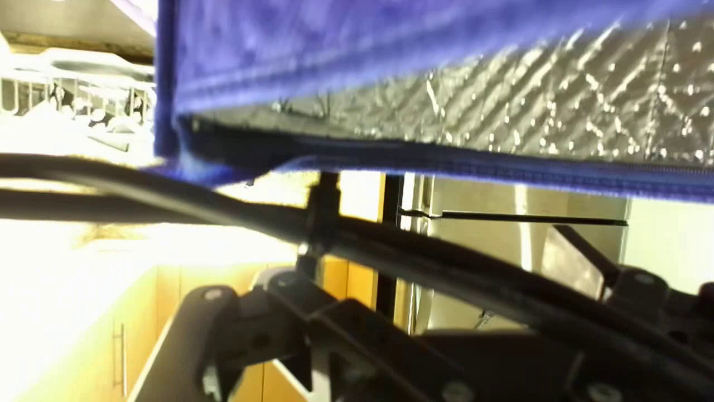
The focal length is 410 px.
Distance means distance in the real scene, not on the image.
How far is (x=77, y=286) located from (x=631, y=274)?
1401 mm

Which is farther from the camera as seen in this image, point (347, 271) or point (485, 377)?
point (347, 271)

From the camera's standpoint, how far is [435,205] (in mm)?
1108

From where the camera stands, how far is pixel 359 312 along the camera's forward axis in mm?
94

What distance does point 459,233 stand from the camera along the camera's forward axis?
44.58 inches

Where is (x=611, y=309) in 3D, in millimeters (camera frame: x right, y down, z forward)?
(58, 25, 95)

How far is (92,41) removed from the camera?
75.7 centimetres

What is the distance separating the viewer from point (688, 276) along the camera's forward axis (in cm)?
109.2

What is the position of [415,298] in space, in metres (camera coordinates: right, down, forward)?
(0.164, 0.284, 1.196)

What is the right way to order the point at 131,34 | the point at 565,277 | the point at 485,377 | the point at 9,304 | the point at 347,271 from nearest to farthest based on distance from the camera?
the point at 485,377 < the point at 565,277 < the point at 131,34 < the point at 9,304 < the point at 347,271

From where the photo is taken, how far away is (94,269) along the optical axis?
134.6cm

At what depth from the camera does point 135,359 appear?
118.6 cm

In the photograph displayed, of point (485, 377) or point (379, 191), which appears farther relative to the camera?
point (379, 191)

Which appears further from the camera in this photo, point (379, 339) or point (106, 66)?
point (106, 66)

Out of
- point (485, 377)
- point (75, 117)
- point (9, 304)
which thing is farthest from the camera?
point (9, 304)

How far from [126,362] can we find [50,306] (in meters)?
0.242

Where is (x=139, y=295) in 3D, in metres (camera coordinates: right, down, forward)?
(-0.678, 0.289, 1.261)

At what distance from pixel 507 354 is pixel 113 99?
0.964 metres

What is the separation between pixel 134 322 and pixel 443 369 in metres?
1.343

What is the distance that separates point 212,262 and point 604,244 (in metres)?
1.317

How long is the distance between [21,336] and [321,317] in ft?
3.494

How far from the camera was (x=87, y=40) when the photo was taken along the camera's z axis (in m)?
0.750

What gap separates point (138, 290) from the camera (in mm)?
1235
